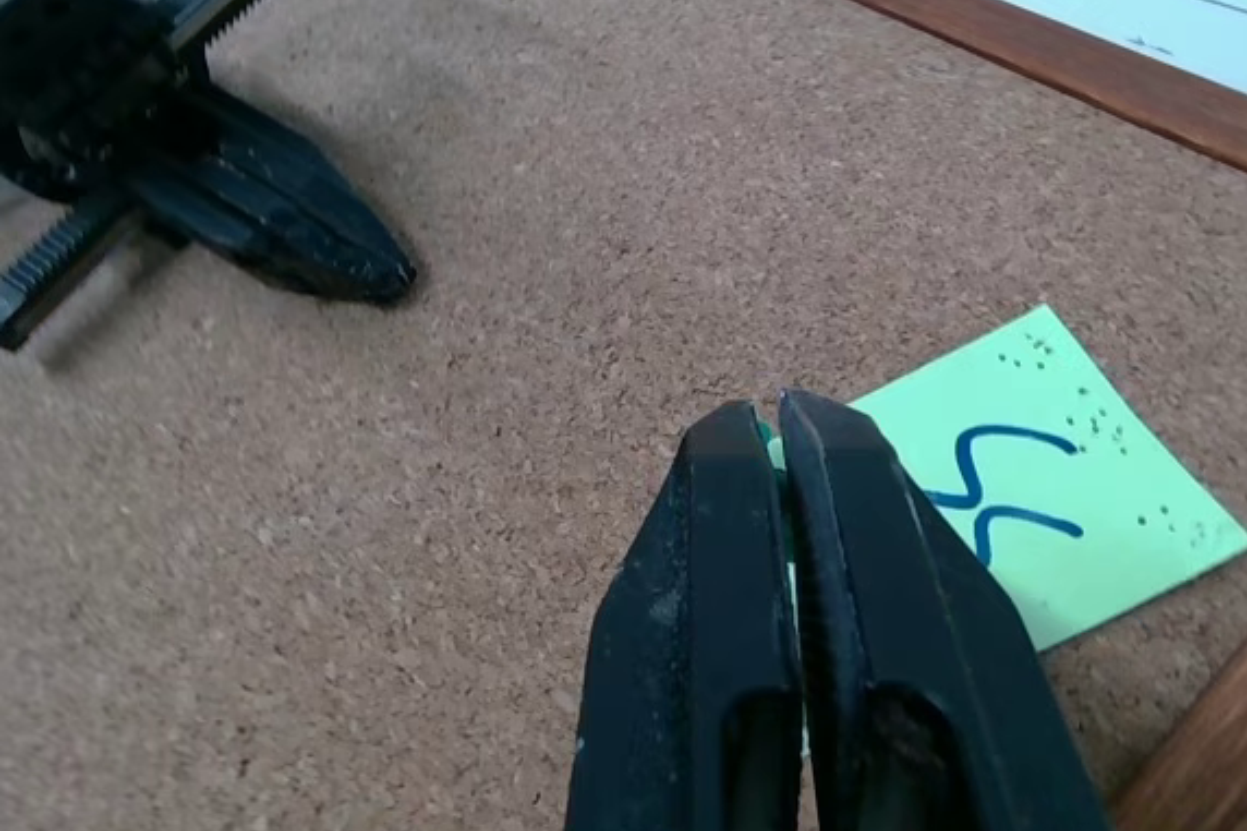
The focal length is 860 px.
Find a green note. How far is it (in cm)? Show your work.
Location: (1014, 424)
Edge pixels: (960, 350), (1149, 598)
Apparent size = sqrt((1149 - 960)^2 + (598 - 350)^2) = 312 px
Real size ≈ 5.1 cm
Depth = focal length * real size / apparent size = 860 * 5.1 / 312 = 14.1 cm
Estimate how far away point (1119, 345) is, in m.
0.154
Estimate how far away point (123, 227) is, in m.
0.207
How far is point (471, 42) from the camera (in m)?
0.257
